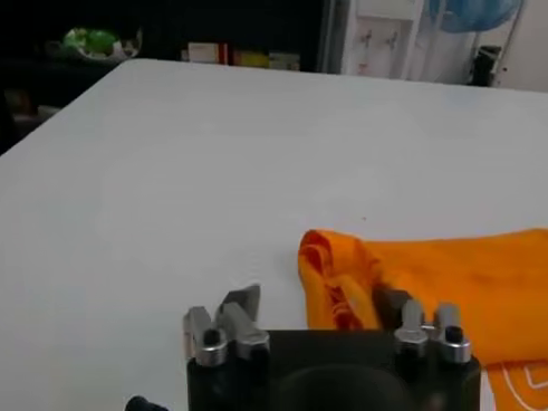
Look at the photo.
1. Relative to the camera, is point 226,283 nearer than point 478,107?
Yes
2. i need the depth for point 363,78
Around 634 mm
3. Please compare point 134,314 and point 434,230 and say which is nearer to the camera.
Point 134,314
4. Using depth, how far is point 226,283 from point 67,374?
Around 96 mm
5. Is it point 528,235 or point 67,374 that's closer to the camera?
Point 67,374
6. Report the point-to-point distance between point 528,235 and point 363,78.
Around 429 mm
